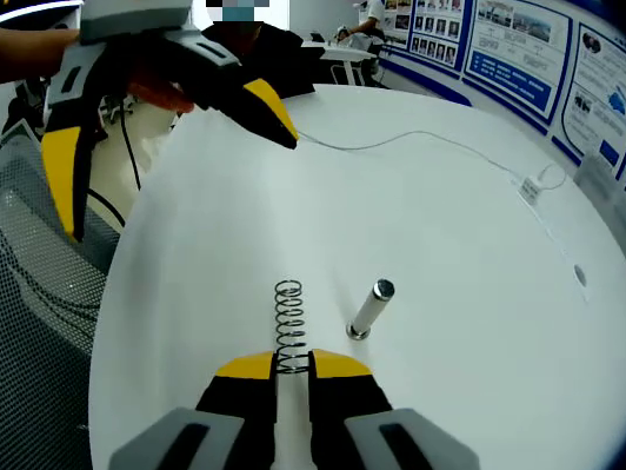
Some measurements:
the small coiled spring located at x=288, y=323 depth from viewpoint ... 16.2 cm
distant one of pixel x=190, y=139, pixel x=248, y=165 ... pixel x=190, y=139
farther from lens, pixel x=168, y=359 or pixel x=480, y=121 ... pixel x=480, y=121
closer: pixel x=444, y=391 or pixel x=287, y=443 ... pixel x=287, y=443
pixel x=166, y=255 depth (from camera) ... 19.2 cm
